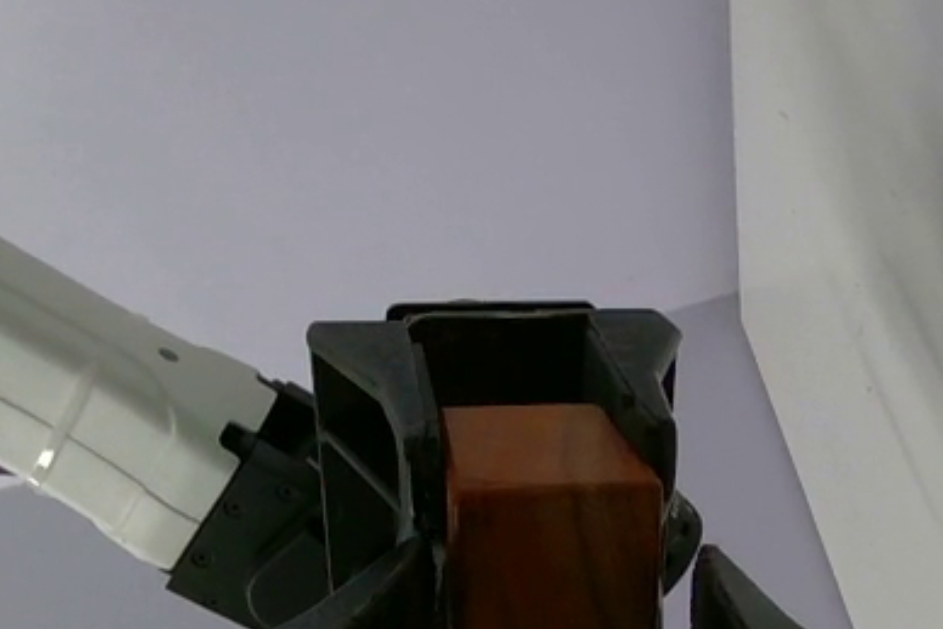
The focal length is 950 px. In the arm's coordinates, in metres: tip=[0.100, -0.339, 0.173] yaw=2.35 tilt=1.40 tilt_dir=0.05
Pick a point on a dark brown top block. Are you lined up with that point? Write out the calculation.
Dark brown top block: at (555, 501)
Spot straight below the gripper: right of the image
Gap right in the image ≈ -0.011 m
Gap up in the image ≈ 0.013 m
Image right, in the arm's axes = (cos(yaw), sin(yaw)) = (cos(2.35), sin(2.35)) = (-0.703, 0.711)
Image up, in the arm's axes = (-sin(yaw), cos(yaw)) = (-0.711, -0.703)
Move = gap right × image right + gap up × image up = -0.011 × (-0.703, 0.711) + 0.013 × (-0.711, -0.703) = (-0.002, -0.017) m
Target = tip + move = (0.100, -0.339) + (-0.002, -0.017) = (0.098, -0.356) m
Length of the move = √((-0.002)² + (-0.017)²) = 0.017 m
Lined up (within 0.02 m)? 0.017 < 0.02, so yes
